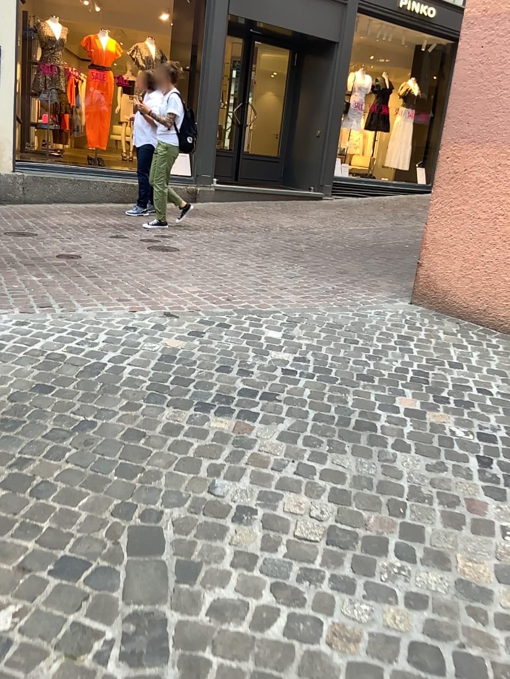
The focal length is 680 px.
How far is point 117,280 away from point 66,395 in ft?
6.13

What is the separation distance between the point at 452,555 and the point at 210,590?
782 mm

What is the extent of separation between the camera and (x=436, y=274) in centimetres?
451

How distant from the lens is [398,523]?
89.1 inches

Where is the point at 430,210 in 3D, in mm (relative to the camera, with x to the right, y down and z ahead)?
(1160, -854, 4472)

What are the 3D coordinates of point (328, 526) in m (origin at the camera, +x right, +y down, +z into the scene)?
(0.24, 0.61, 2.22)

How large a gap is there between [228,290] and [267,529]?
2.61 m

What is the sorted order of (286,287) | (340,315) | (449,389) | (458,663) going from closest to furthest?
1. (458,663)
2. (449,389)
3. (340,315)
4. (286,287)

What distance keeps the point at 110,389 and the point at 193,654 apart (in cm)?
147

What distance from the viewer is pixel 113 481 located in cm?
235

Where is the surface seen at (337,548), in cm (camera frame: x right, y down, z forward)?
(26, 65, 212)

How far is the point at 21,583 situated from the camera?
1.86 metres

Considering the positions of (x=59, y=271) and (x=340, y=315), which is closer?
(x=340, y=315)

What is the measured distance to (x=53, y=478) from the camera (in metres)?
2.33

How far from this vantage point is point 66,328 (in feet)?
11.7

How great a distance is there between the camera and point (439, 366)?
357 cm

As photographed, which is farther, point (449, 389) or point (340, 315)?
point (340, 315)

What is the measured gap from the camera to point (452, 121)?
431 cm

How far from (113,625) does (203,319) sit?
7.86ft

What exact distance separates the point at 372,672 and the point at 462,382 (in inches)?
77.2

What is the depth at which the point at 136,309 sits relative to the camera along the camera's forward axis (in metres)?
4.05

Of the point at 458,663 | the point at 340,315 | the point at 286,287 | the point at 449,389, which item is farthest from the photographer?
the point at 286,287
